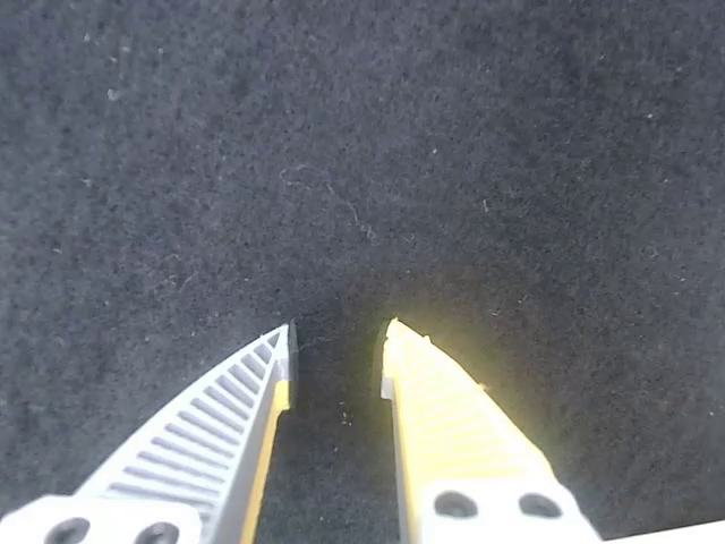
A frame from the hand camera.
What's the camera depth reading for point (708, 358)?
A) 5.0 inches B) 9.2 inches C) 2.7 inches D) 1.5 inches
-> A)
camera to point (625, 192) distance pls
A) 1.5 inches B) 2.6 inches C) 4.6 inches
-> C)
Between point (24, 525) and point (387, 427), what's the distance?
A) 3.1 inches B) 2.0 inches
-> A)
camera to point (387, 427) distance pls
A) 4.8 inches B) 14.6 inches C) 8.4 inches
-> A)
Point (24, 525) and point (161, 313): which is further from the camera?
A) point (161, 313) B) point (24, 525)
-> A)
